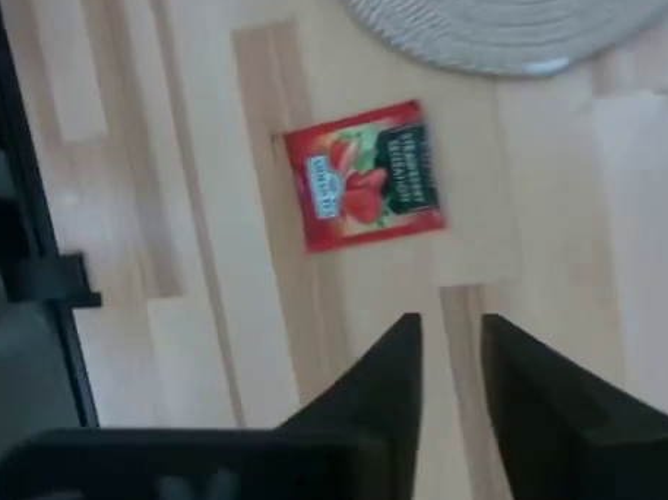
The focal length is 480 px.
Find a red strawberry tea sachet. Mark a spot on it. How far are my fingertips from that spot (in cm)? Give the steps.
Where the fingertips would meet: at (452, 329), depth ≈ 10.9 cm
Red strawberry tea sachet: at (361, 157), depth ≈ 24.3 cm
Ahead = object depth - fingertip depth = 24.3 - 10.9 = 13.4 cm
Right of the fingertips ≈ -3.3 cm
Down from the fingertips ≈ -6.5 cm
Distance = sqrt(ahead^2 + right^2 + down^2) = sqrt(13.4^2 + (-3.3)^2 + (-6.5)^2) = 15.3 cm
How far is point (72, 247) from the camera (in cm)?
28.6
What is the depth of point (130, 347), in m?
0.288
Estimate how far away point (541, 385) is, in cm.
7.1
